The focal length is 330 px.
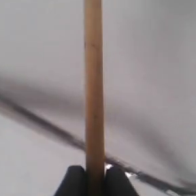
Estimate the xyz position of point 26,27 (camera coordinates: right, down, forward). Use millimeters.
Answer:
(-35, -35, 165)

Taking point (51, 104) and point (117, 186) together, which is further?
point (51, 104)

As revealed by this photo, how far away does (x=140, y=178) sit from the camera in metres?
0.156

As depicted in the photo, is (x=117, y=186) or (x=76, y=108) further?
(x=76, y=108)

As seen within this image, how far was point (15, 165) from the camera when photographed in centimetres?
16.5

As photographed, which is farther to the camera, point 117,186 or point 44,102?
point 44,102

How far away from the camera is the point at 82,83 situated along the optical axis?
160 millimetres

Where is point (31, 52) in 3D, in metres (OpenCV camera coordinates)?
(-0.033, -0.023, 0.164)

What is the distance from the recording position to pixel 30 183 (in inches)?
6.46

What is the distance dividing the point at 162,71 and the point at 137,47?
0.016m

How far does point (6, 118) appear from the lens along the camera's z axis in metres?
0.166

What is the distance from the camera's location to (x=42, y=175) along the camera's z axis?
0.163 m

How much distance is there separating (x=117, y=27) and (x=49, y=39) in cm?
3.4

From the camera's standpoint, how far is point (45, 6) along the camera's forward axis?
0.163 meters

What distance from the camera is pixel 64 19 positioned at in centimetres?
16.1

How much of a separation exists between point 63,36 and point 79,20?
1.1cm

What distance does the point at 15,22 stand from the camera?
166 millimetres

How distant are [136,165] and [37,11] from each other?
0.088 metres

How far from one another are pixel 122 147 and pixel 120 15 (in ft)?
0.200

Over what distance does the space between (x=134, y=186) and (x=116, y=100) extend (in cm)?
4.1

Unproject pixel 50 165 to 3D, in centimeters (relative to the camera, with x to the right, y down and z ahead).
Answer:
(-2.3, 3.3, 16.2)
